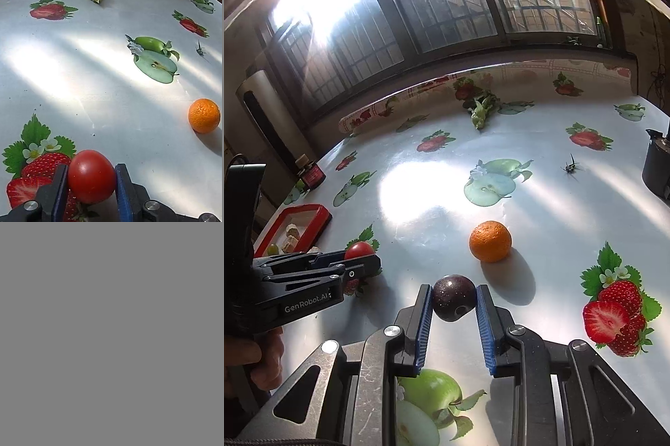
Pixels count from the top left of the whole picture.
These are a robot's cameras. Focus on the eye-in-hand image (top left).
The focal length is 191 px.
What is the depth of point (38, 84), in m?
0.18
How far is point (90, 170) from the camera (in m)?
0.10
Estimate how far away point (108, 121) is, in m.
0.17
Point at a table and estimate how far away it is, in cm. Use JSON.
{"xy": [70, 78], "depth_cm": 18.7}
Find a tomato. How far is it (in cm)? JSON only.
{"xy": [92, 176], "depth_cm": 10.3}
